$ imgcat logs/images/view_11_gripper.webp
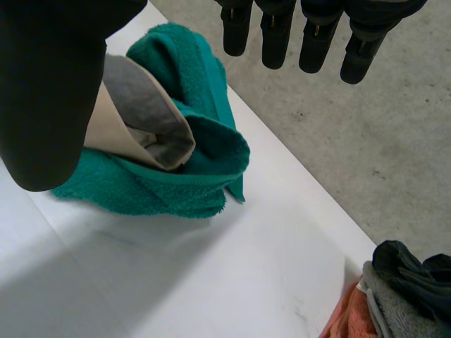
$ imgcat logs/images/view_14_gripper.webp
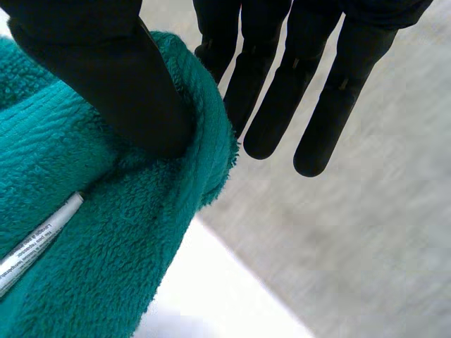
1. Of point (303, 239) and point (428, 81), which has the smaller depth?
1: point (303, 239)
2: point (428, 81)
2
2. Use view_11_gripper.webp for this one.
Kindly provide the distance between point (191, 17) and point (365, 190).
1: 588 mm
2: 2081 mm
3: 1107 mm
1
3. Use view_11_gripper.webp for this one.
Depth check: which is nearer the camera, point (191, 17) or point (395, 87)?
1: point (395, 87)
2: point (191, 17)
1
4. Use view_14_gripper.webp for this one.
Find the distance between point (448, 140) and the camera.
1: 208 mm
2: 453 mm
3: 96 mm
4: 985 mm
2
